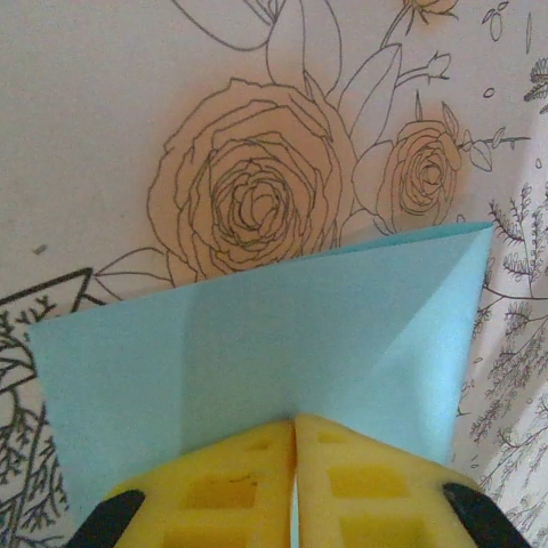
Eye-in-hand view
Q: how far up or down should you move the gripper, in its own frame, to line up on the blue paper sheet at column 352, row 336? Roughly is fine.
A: up: 2 centimeters
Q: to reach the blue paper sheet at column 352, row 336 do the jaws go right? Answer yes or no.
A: yes
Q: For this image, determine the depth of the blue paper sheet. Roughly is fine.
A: approx. 9 centimeters
